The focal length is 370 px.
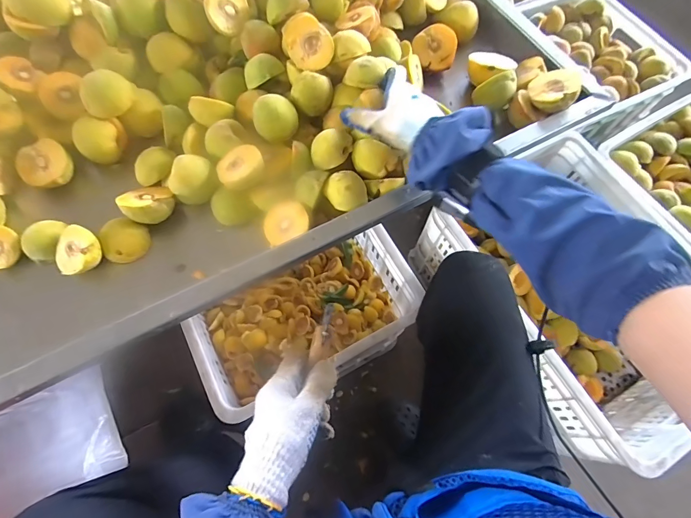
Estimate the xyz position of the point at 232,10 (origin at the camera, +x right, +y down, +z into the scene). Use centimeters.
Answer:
(-15.4, -33.8, 50.5)

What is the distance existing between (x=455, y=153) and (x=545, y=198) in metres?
0.095

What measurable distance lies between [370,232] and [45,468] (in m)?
0.585

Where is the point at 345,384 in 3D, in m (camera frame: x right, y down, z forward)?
(-0.001, 0.267, 0.790)

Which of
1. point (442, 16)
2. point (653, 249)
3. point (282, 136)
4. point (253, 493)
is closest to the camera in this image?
point (653, 249)

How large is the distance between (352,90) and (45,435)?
64.6 cm

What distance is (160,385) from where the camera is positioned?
73.4 cm

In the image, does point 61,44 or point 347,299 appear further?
point 347,299

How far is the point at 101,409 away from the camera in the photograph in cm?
56.7

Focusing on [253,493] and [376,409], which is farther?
[376,409]

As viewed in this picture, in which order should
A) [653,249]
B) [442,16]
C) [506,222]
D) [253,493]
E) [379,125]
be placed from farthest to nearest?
[442,16] > [379,125] > [506,222] > [253,493] > [653,249]

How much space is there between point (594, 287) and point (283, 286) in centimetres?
50.9

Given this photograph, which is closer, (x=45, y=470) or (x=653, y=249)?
(x=653, y=249)

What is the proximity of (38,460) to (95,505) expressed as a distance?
0.255 meters

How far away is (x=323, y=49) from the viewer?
1.626 ft

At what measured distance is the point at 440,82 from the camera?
64.2 centimetres

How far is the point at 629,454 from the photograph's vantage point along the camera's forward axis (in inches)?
20.31

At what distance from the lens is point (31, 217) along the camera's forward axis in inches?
20.27

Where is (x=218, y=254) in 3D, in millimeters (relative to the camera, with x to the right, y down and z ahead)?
(-168, -6, 490)

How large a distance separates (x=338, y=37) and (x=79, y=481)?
2.303 feet

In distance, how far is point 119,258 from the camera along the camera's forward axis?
18.11 inches

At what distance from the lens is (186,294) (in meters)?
0.408

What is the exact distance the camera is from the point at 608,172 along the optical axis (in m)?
0.719
